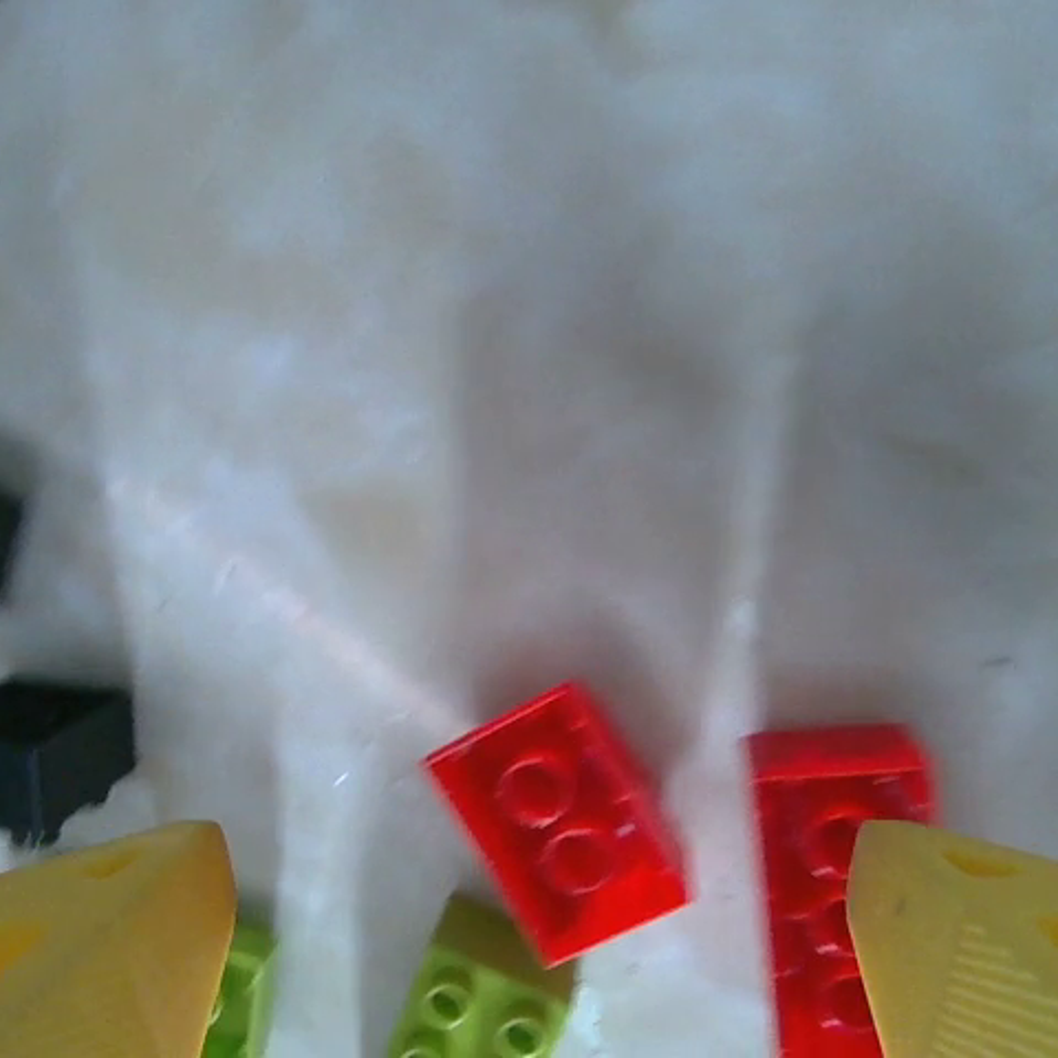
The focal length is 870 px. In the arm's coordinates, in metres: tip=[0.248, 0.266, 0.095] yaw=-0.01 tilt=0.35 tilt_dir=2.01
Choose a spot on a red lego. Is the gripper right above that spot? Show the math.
Red lego: at (545, 783)
Where the gripper would land: (605, 653)
Error right in the picture ≈ -0.010 m
Error up in the picture ≈ -0.020 m
Picture right, in the arm's axes = (cos(yaw), sin(yaw)) = (cos(-0.01), sin(-0.01)) = (1.000, -0.010)
Picture up, in the arm's axes = (-sin(yaw), cos(yaw)) = (0.010, 1.000)
Move = error right * picture right + error up * picture up = -0.010 * (1.000, -0.010) + (-0.020) * (0.010, 1.000) = (-0.010, -0.020) m
Target = tip + move = (0.248, 0.266) + (-0.010, -0.020) = (0.238, 0.246) m
Length of the move = sqrt((-0.010)^2 + (-0.020)^2) = 0.022 m
Lined up (within 0.02 m)? 0.022 >= 0.02, so no
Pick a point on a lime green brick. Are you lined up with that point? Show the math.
Lime green brick: at (481, 1001)
Where the gripper would land: (605, 653)
Error right in the picture ≈ -0.022 m
Error up in the picture ≈ -0.068 m
Picture right, in the arm's axes = (cos(yaw), sin(yaw)) = (cos(-0.01), sin(-0.01)) = (1.000, -0.010)
Picture up, in the arm's axes = (-sin(yaw), cos(yaw)) = (0.010, 1.000)
Move = error right * picture right + error up * picture up = -0.022 * (1.000, -0.010) + (-0.068) * (0.010, 1.000) = (-0.023, -0.068) m
Target = tip + move = (0.248, 0.266) + (-0.023, -0.068) = (0.225, 0.198) m
Length of the move = sqrt((-0.023)^2 + (-0.068)^2) = 0.072 m
Lined up (within 0.02 m)? 0.072 >= 0.02, so no
